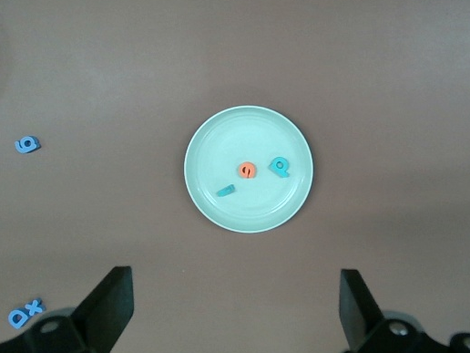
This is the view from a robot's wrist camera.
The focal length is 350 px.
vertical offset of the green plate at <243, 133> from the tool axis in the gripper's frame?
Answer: Shift 37 mm up.
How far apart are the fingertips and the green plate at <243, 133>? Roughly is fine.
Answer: 402 mm away.
